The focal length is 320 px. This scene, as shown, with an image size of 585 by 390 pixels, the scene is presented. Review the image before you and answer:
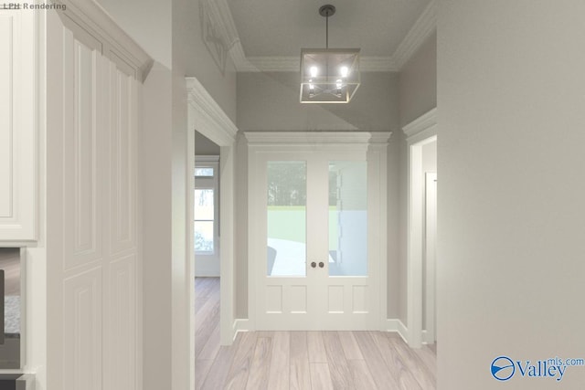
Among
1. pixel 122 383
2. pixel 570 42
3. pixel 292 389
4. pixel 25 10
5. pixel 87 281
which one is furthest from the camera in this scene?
pixel 292 389

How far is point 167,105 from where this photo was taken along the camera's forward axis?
71.4 inches

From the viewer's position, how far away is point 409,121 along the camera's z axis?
144 inches

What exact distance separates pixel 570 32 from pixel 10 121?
169 centimetres

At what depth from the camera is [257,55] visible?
12.4 feet

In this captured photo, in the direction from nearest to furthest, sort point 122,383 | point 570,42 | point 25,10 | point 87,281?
point 570,42, point 25,10, point 87,281, point 122,383

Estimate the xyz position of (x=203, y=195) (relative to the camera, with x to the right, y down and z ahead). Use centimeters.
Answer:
(-201, 2, 724)

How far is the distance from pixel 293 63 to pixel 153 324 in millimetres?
3222

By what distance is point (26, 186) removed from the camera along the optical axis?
3.50 ft

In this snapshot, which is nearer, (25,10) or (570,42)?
(570,42)

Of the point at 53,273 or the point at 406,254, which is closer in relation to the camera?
the point at 53,273

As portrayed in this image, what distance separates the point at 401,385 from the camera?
2.85 m

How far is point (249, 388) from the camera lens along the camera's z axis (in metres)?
2.79

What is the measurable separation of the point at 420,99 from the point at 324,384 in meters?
2.91

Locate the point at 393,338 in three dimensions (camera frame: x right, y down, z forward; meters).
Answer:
(1.20, 1.70, 3.79)

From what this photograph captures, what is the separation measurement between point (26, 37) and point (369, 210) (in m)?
3.55

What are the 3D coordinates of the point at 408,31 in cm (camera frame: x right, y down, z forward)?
(118, -166, 326)

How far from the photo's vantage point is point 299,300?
4.02 metres

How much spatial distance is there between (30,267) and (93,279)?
33 centimetres

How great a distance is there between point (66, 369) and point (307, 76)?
2.42 m

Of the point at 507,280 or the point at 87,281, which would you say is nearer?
the point at 507,280

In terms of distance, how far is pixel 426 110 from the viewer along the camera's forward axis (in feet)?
10.4

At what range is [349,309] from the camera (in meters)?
4.01
